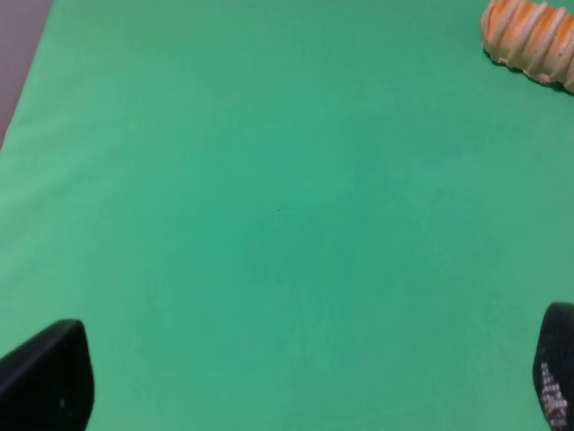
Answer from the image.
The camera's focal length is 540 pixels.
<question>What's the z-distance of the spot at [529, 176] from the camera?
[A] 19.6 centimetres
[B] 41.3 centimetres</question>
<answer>[B] 41.3 centimetres</answer>
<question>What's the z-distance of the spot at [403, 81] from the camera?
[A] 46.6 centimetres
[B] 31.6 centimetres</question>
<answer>[A] 46.6 centimetres</answer>
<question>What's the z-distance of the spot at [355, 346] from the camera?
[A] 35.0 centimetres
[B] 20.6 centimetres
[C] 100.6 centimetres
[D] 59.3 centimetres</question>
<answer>[A] 35.0 centimetres</answer>
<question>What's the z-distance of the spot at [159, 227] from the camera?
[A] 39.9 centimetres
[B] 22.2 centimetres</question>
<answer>[A] 39.9 centimetres</answer>
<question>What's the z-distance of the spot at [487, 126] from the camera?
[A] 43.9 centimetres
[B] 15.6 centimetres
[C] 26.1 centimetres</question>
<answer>[A] 43.9 centimetres</answer>
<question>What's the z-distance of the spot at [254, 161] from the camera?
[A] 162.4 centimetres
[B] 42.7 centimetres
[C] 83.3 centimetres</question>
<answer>[B] 42.7 centimetres</answer>
